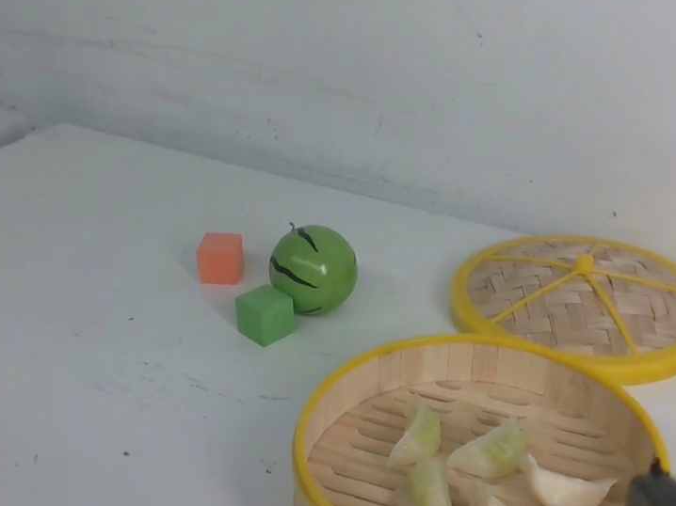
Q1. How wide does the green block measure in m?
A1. 0.053 m.

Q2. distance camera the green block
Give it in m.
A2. 0.702 m.

